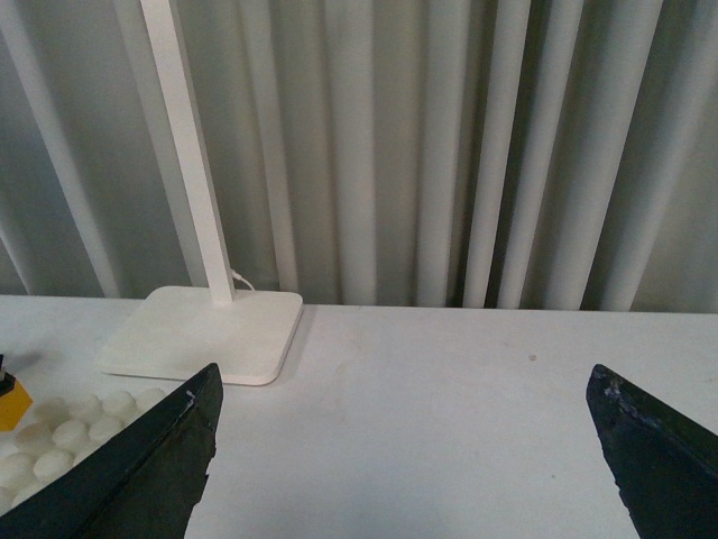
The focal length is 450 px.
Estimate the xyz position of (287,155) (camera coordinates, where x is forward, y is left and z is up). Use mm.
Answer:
(557, 90, 149)

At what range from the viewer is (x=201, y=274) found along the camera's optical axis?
2.100 ft

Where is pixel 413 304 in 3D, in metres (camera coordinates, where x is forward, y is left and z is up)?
(0.662, -0.080, -0.044)

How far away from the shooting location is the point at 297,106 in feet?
1.737

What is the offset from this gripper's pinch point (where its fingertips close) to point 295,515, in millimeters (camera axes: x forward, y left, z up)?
(247, 58, -166)

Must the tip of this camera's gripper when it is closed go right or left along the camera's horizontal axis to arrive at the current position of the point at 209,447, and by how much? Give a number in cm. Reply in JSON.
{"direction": "left", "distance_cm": 3.9}

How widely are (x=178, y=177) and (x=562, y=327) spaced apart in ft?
1.685

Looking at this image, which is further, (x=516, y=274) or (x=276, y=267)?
(x=276, y=267)

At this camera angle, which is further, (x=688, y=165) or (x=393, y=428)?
(x=688, y=165)

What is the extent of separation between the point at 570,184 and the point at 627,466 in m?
0.502

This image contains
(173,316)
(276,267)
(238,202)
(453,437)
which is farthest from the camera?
(276,267)

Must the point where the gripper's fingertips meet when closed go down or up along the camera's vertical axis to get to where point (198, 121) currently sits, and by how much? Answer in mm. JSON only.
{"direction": "up", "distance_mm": 177}

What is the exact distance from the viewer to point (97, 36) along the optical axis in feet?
1.662

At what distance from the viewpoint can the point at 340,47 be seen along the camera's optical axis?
479mm

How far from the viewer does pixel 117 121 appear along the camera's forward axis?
0.559 metres

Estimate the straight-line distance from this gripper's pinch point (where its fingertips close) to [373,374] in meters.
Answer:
0.391

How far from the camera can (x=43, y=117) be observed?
53.0cm

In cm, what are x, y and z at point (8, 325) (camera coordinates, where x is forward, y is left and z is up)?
(56.9, 45.1, -6.4)

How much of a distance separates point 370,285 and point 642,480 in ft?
1.780

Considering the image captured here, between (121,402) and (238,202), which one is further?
(238,202)

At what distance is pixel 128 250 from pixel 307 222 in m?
0.284

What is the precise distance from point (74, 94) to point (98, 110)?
0.029 m

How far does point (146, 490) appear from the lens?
0.231ft

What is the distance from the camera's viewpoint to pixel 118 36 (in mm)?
505

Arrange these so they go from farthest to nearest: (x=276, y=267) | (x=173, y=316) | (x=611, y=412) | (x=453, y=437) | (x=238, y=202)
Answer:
(x=276, y=267) → (x=238, y=202) → (x=173, y=316) → (x=453, y=437) → (x=611, y=412)

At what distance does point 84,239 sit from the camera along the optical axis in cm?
62.5

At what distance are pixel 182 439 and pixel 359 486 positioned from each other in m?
0.323
